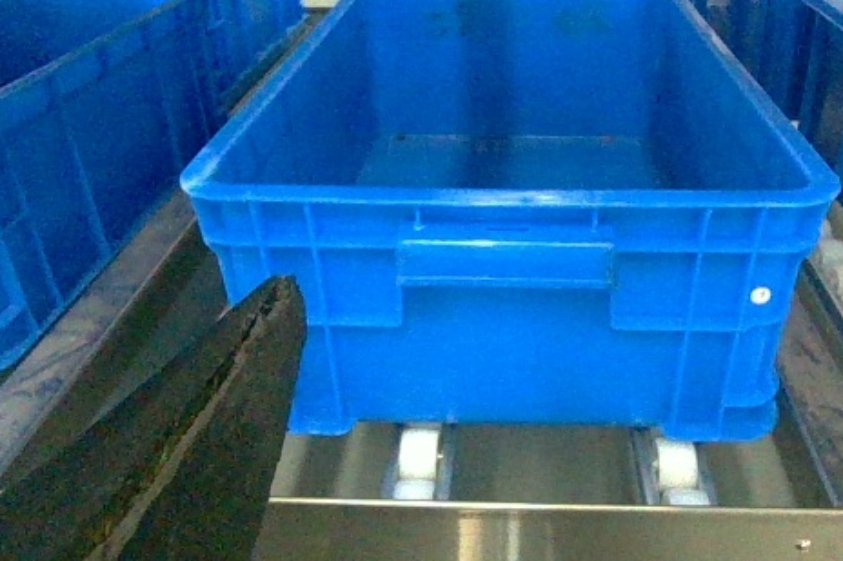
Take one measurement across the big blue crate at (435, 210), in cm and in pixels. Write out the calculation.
True size ≈ 29.9 cm
Edges: (196, 207), (821, 217)
Size in the image = √((821 − 196)² + (217 − 207)²) = 625 px
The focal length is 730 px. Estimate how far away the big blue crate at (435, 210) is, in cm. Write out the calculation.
Depth = focal length × true size ÷ size in the image = 730 × 29.9 ÷ 625 = 34.9 cm
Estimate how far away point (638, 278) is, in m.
0.36
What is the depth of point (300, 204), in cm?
34.4
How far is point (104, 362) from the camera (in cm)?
47.3
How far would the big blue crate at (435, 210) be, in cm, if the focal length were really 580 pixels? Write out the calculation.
Depth = focal length × true size ÷ size in the image = 580 × 29.9 ÷ 625 = 27.7 cm
